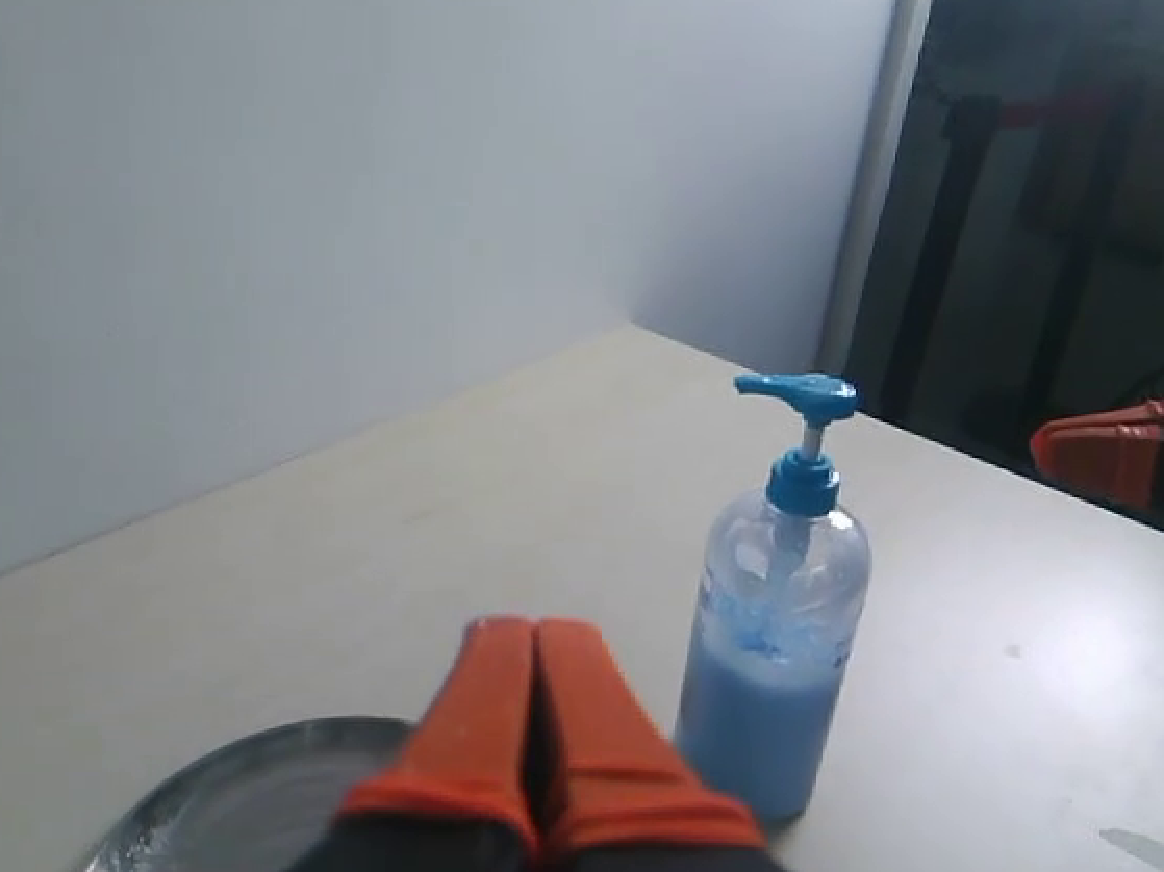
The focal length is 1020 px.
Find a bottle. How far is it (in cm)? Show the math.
Pixel: (788, 567)
Edges: (702, 581), (860, 609)
Size in pixels = √((860 − 702)² + (609 − 581)²) = 160 px
True size ≈ 8.2 cm
Depth = focal length × true size ÷ size in pixels = 1020 × 8.2 ÷ 160 = 52.3 cm
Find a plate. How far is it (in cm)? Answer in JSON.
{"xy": [240, 814], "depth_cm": 56.6}
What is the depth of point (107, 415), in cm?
75.0
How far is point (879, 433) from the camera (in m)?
1.018
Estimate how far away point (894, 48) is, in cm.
143.7
